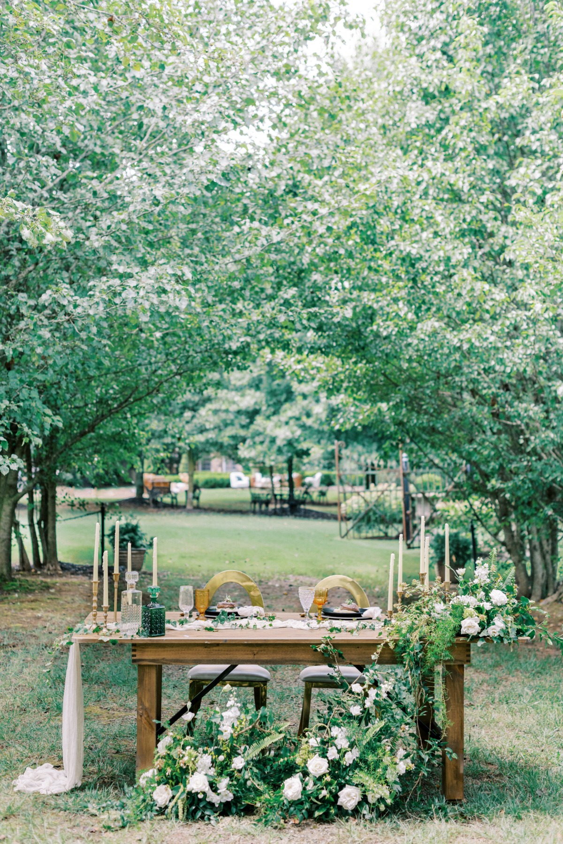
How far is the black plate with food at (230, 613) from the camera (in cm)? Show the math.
Endpoints: (205, 612), (237, 612)
Actual size ≈ 17.8 cm
Size in pixels = 237 − 205 = 32 px
Focal length ≈ 750 px
Depth = focal length × actual size / size in pixels = 750 × 17.8 / 32 = 417.2 cm
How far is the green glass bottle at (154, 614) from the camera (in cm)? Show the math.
Endpoints: (153, 585), (153, 636)
Actual size ≈ 25.1 cm
Size in pixels = 636 − 585 = 51 px
Depth = focal length × actual size / size in pixels = 750 × 25.1 / 51 = 369.1 cm
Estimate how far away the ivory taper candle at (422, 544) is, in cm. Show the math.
Endpoints: (422, 515), (422, 582)
Actual size ≈ 33.0 cm
Size in pixels = 582 − 515 = 67 px
Depth = focal length × actual size / size in pixels = 750 × 33.0 / 67 = 369.4 cm
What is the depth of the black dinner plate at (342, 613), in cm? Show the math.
Endpoints: (321, 611), (362, 614)
Actual size ≈ 22.4 cm
Size in pixels = √((362 − 321)² + (614 − 611)²) = 41 px
Depth = focal length × actual size / size in pixels = 750 × 22.4 / 41 = 409.8 cm
